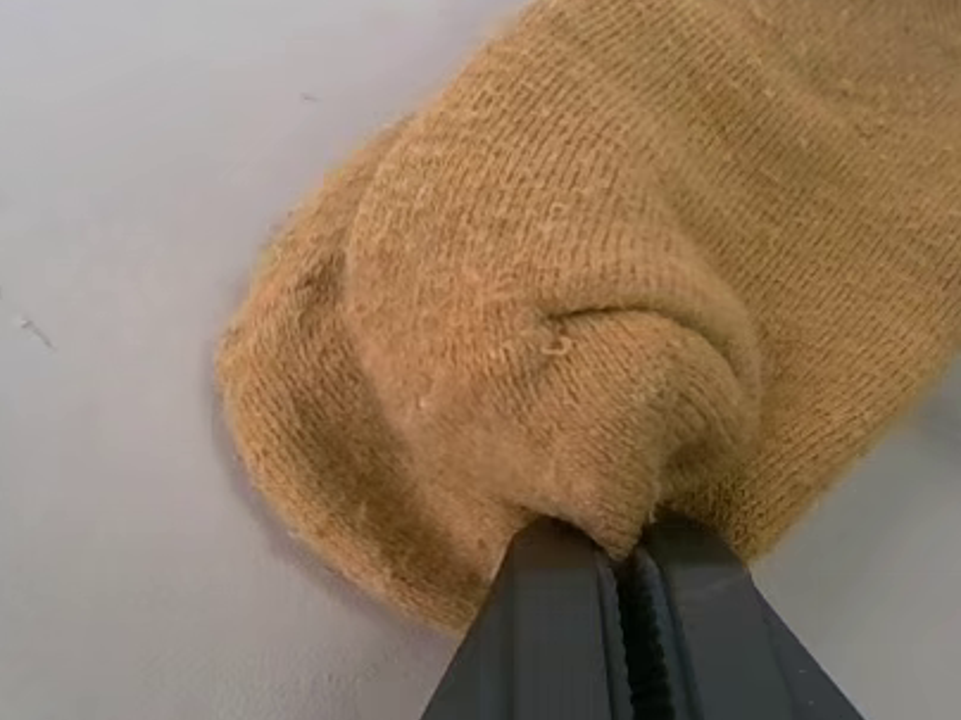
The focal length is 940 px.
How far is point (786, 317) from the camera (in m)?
0.115
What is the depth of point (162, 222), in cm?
12.7
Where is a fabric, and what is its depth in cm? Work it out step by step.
Pixel: (712, 210)
Edge pixels: (515, 19), (902, 408)
Size in the image = sqrt((902 - 515)^2 + (408 - 19)^2) = 549 px
True size ≈ 6.9 cm
Depth = focal length * true size / size in the image = 940 * 6.9 / 549 = 11.8 cm
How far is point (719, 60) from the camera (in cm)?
12.6
